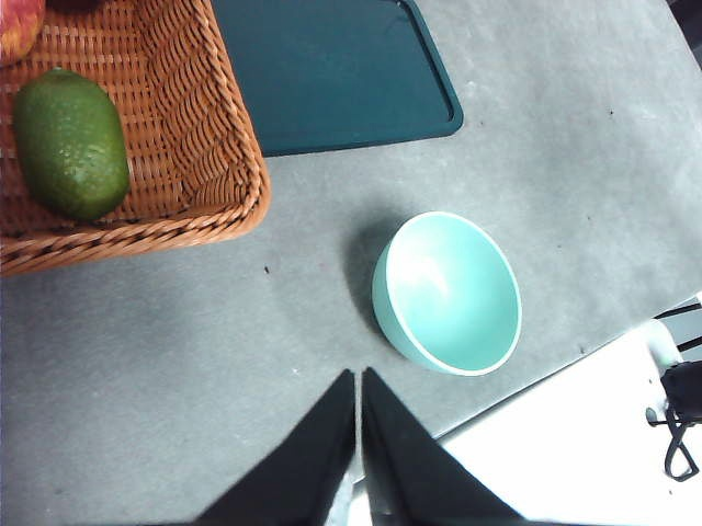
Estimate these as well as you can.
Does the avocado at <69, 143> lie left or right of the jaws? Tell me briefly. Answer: I'd say left.
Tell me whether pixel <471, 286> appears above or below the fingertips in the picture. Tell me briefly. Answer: In the picture, pixel <471, 286> is above the fingertips.
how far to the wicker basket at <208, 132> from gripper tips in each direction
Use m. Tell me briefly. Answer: I'd say 0.096 meters left, 0.039 meters up and 0.219 meters forward.
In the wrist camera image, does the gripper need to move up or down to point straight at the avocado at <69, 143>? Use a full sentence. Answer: It has to go up to point at the avocado at <69, 143>.
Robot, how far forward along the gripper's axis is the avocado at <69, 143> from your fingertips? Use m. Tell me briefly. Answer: Still 0.146 meters.
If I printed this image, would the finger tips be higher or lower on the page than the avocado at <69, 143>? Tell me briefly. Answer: In the image, the finger tips appear lower than the avocado at <69, 143>.
